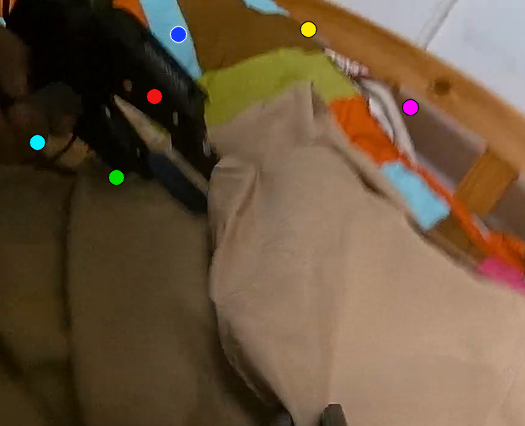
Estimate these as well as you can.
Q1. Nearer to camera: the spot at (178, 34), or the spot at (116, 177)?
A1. Weighing the spot at (178, 34) against the spot at (116, 177) for camera distance, the nearer is the spot at (116, 177).

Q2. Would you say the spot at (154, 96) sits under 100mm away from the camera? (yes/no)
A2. No

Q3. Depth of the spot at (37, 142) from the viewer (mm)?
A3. In camera coordinates, the spot at (37, 142) has a depth of 246mm.

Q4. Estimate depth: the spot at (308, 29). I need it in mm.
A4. Seen from the camera, the spot at (308, 29) lies at a depth of 615mm.

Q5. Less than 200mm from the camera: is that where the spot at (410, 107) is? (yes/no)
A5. No

